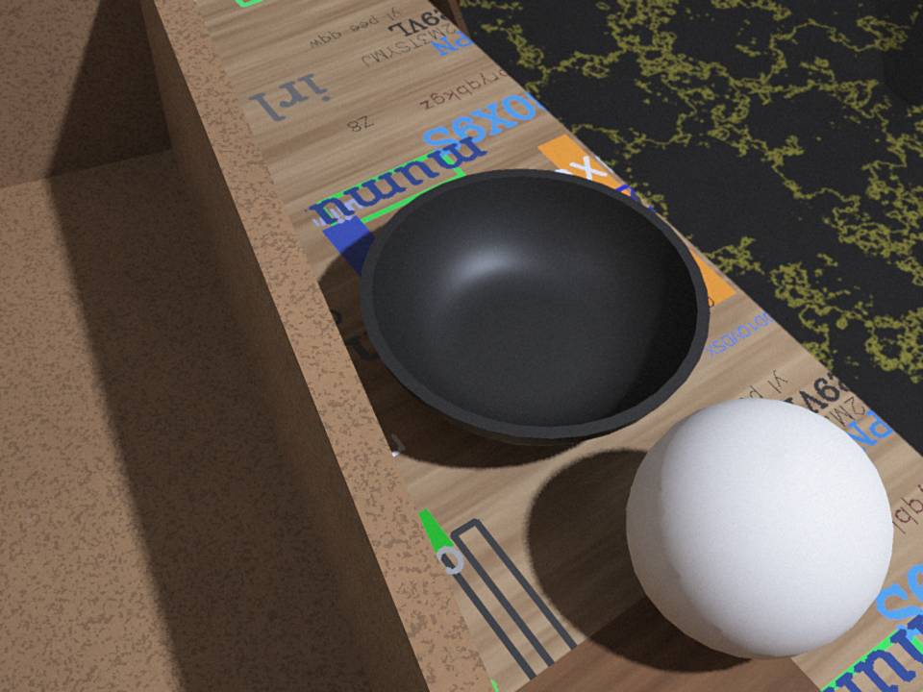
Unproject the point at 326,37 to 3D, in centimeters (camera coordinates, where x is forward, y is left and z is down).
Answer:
(35.9, 4.5, -10.2)

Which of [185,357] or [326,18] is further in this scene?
[326,18]

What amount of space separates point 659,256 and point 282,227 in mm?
113

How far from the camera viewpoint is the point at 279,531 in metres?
0.245

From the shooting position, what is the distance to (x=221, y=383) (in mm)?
269

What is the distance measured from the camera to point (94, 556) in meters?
0.240

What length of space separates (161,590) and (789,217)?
4.586 feet

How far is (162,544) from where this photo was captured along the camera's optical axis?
0.242 metres

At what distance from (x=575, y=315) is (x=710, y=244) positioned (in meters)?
1.233

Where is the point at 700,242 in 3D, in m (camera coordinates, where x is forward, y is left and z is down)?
(1.474, -0.324, -0.140)

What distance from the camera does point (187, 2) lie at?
0.245 meters

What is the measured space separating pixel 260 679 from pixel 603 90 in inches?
60.13

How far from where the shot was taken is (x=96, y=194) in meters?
0.306

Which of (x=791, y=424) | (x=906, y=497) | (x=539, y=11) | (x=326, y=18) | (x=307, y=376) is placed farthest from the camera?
(x=539, y=11)

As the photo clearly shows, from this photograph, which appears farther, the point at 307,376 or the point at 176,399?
the point at 176,399

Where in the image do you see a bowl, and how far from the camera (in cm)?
[534,306], 28.8 cm

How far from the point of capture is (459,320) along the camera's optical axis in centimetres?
28.4

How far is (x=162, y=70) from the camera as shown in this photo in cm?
27.6
